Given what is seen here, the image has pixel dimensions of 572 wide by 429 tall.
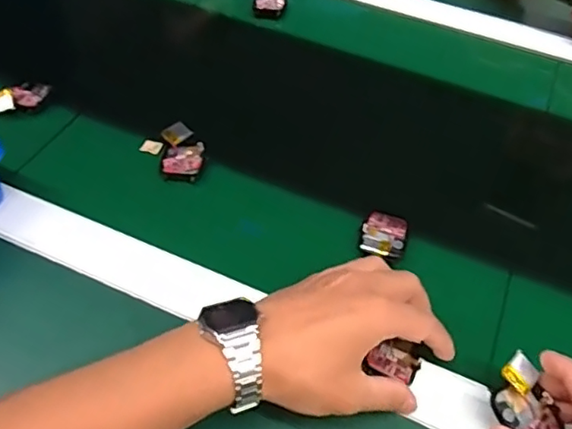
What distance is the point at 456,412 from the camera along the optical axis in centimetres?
37.5

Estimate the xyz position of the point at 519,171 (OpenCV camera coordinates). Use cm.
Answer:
(44.7, -8.1, 107.1)

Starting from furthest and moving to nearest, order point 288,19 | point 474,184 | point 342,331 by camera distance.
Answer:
point 474,184
point 288,19
point 342,331

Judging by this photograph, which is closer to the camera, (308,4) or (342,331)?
(342,331)

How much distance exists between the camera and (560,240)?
95.8cm

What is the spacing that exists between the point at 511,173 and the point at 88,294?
2.879 ft

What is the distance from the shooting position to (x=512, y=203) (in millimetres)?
1084

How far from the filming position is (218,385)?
0.31m

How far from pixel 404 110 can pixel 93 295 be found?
900 millimetres

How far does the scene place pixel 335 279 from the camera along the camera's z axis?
356 millimetres

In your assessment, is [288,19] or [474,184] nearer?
[288,19]

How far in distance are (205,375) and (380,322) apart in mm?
103

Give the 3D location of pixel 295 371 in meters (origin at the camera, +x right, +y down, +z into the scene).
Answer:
(0.006, 0.086, 0.326)

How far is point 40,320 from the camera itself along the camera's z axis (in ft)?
1.41

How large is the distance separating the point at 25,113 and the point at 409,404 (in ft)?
1.36

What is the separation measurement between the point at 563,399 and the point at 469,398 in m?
0.06

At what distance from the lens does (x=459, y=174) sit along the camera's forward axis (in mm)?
1160

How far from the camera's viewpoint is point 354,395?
34.1cm

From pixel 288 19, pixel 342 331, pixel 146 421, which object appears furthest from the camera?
pixel 288 19

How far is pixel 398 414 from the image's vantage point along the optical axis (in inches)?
14.45

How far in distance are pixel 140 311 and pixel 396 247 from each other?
7.72 inches

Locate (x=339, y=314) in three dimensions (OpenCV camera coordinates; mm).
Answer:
(31, 57, 335)

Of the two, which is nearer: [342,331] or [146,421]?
[146,421]
